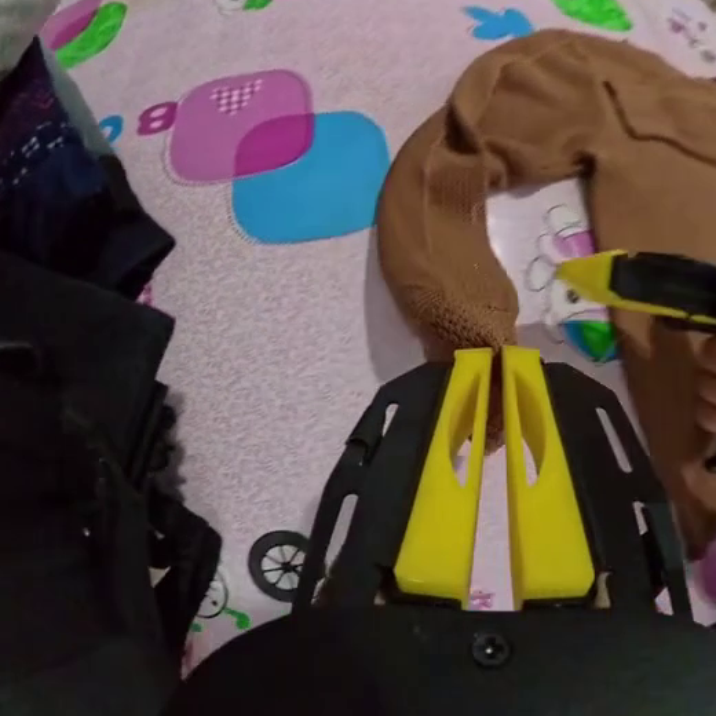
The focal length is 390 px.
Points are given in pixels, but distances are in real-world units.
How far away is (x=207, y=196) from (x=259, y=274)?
0.092 meters

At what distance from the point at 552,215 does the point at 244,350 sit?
28.7 cm

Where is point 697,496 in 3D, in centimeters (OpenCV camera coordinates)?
(31.0, 13.9, 25.6)

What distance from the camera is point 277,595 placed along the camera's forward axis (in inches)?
10.62

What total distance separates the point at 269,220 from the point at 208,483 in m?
0.208

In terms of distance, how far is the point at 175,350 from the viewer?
0.987ft

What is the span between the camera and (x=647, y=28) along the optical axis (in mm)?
360

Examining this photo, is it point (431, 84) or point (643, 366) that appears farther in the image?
point (431, 84)

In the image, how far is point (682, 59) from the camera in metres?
0.354

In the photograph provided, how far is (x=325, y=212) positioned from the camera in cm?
31.3

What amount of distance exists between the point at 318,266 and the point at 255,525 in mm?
200

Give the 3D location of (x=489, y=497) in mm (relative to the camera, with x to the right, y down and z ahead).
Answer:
(93, 105, 266)

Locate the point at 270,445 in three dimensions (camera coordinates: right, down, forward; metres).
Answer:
(-0.066, 0.063, 0.288)

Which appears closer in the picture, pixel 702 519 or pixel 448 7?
pixel 702 519

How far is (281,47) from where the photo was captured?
345 millimetres

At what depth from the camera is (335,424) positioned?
28.8cm

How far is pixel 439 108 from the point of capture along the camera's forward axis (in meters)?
0.328

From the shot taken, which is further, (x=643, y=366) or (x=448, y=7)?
(x=448, y=7)

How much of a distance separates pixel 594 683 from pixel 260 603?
11.64 inches

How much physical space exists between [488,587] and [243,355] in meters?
0.260

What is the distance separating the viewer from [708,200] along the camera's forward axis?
0.303m
